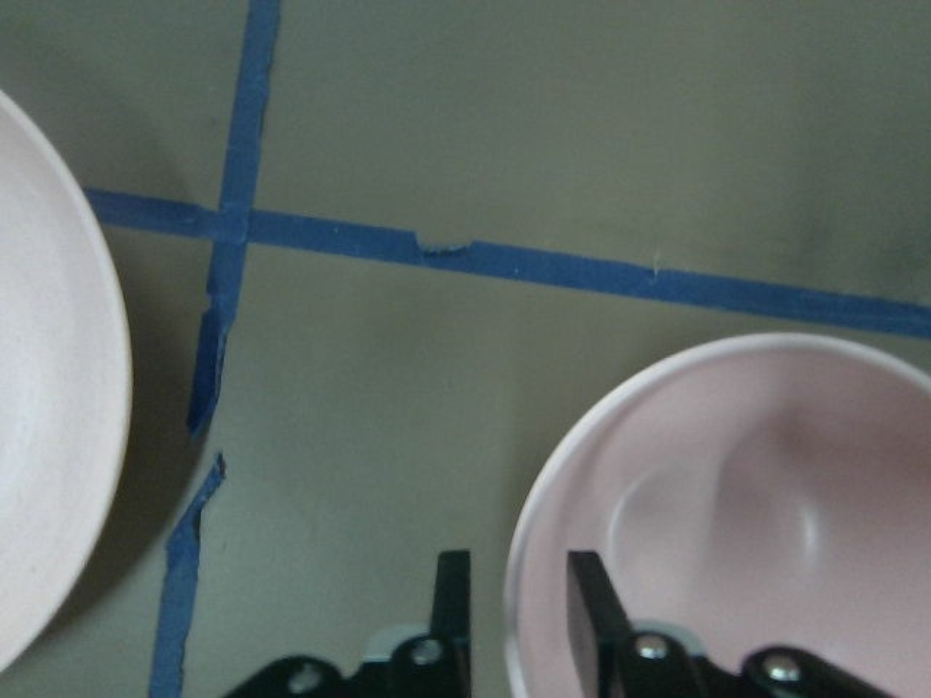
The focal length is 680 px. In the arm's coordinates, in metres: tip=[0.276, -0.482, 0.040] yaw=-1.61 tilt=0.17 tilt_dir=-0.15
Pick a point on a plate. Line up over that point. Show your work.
Plate: at (66, 381)
Where the gripper would land: (518, 594)
Offset right in the image ≈ -0.124 m
Offset up in the image ≈ 0.054 m
Image right, in the arm's axes = (cos(yaw), sin(yaw)) = (cos(-1.61), sin(-1.61)) = (-0.039, -0.999)
Image up, in the arm's axes = (-sin(yaw), cos(yaw)) = (0.999, -0.039)
Move = offset right × image right + offset up × image up = -0.124 × (-0.039, -0.999) + 0.054 × (0.999, -0.039) = (0.059, 0.122) m
New position = tip + move = (0.276, -0.482) + (0.059, 0.122) = (0.335, -0.360) m
Length of the move = √(0.059² + 0.122²) = 0.136 m
Lined up before the move (within 0.02 m)? 0.136 ≥ 0.02, so no
